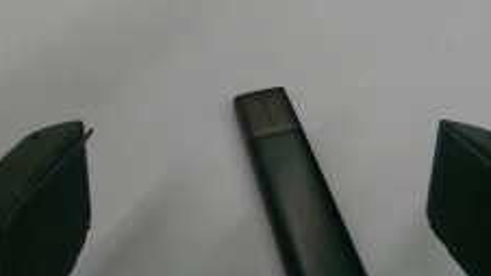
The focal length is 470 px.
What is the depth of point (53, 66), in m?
0.15
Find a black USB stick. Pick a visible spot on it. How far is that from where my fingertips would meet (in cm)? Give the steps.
Where the fingertips would meet: pixel (252, 153), depth ≈ 11.4 cm
Black USB stick: pixel (303, 209), depth ≈ 12.0 cm
Ahead = object depth - fingertip depth = 12.0 - 11.4 = 0.6 cm
Right of the fingertips ≈ 1.4 cm
Down from the fingertips ≈ 1.5 cm
Straight-line distance = √(ahead² + right² + down²) = √(0.6² + 1.4² + 1.5²) = 2.1 cm
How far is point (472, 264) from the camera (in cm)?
8.5
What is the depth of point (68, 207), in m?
0.08
